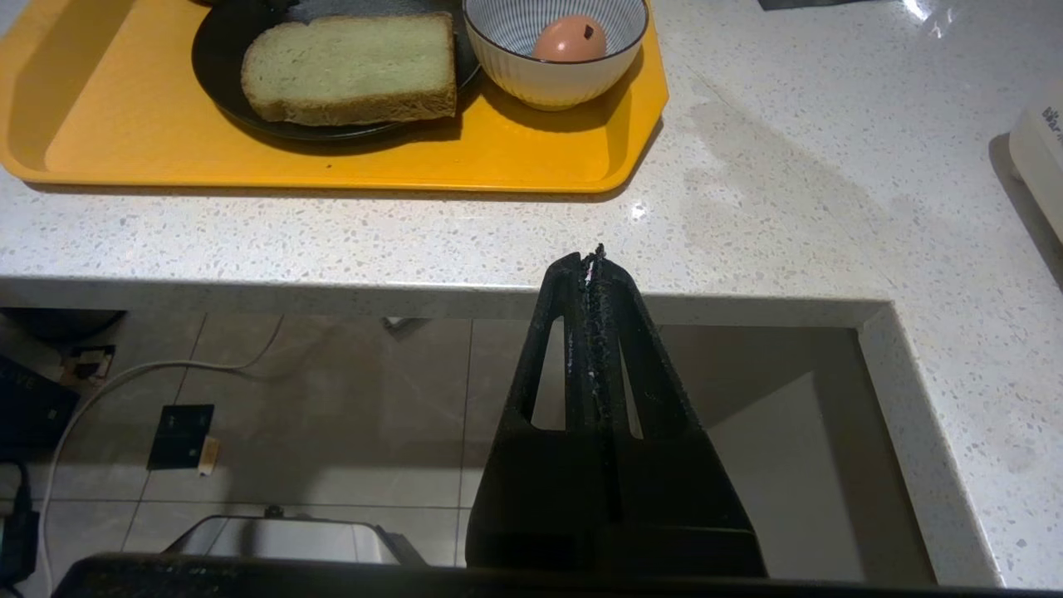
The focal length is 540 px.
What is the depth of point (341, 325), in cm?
121.6
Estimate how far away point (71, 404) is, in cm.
107.7
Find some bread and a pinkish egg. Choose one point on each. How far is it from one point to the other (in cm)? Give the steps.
Bread: at (354, 66), depth: about 34.2 cm
Pinkish egg: at (570, 40), depth: about 34.2 cm
Gap in the image plane: about 13.9 cm
Depth gap = 34.2 - 34.2 = 0.0 cm
Straight-line distance = sqrt(gap in the image plane^2 + depth gap^2) = sqrt(13.9^2 + 0.0^2) = 13.9 cm
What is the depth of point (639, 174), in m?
0.35
